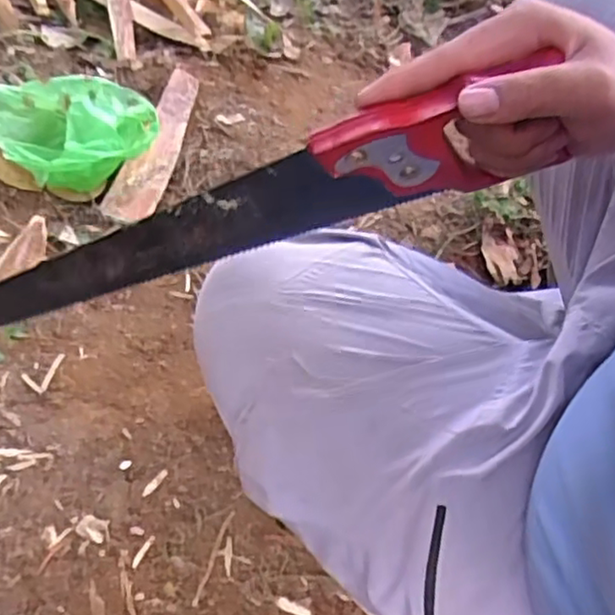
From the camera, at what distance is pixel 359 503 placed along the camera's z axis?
0.461 m

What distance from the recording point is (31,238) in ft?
2.393

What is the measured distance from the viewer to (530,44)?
1.072 ft

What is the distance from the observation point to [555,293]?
2.418ft

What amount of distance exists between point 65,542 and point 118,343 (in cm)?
20.7

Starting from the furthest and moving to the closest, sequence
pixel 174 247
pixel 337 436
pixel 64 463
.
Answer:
pixel 64 463, pixel 337 436, pixel 174 247

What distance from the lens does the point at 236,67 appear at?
40.16 inches

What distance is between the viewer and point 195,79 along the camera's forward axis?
95.4 cm

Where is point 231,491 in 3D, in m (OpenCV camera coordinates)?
(-0.062, 0.152, 0.568)

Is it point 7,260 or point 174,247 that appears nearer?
point 174,247

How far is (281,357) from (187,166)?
1.550ft

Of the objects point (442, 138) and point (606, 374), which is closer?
point (442, 138)

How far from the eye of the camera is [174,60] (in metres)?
0.982

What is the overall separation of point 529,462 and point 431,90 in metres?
0.262

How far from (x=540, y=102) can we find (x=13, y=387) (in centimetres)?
48.2

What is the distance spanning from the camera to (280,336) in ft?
1.533

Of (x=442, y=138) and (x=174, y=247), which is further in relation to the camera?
(x=174, y=247)

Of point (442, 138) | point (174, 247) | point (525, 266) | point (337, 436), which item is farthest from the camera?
point (525, 266)

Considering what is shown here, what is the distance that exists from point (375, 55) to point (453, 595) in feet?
3.203

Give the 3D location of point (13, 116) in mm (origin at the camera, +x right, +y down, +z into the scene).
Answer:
(-342, -225, 809)

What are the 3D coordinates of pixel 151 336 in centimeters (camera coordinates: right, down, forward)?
(-15.6, 2.8, 69.2)

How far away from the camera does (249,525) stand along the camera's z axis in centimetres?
54.5

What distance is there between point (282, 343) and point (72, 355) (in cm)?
26.4
